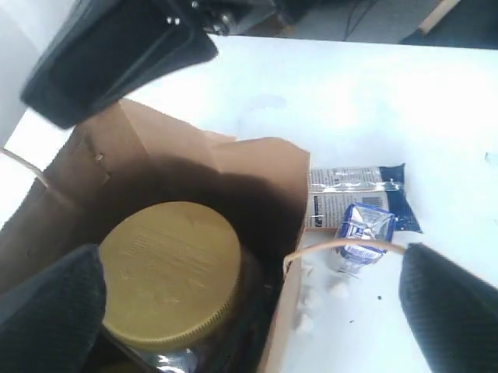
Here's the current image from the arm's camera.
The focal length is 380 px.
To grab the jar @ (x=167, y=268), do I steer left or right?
Left.
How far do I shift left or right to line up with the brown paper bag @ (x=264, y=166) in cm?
Right 1.0 cm.
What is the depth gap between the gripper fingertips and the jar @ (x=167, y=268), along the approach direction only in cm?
Roughly 9.0 cm.
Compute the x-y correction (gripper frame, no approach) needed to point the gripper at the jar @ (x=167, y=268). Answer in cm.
Left 4.8 cm; down 6.2 cm.
